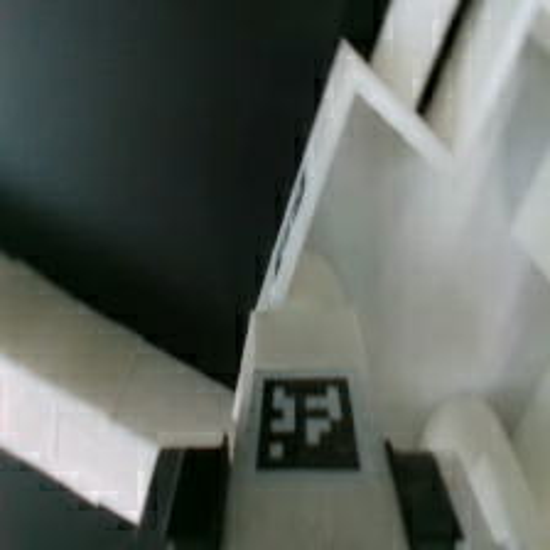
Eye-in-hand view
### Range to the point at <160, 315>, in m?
0.153 metres

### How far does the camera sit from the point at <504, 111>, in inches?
5.0 inches

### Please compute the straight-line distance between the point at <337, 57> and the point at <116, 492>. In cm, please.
10.9 centimetres

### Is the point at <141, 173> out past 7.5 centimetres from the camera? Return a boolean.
True

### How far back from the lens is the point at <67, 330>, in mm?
143 millimetres

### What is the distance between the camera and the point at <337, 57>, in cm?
12.3 centimetres

